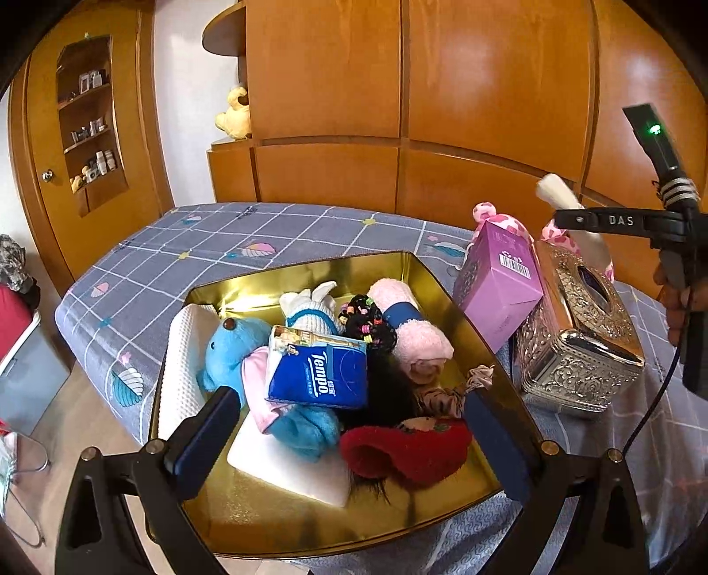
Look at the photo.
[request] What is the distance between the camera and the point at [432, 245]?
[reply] 43.6 cm
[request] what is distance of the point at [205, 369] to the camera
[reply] 21.6 cm
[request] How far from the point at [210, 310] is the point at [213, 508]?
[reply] 22.2 cm
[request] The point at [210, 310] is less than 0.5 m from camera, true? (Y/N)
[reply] Y
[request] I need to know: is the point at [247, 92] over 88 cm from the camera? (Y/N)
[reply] N
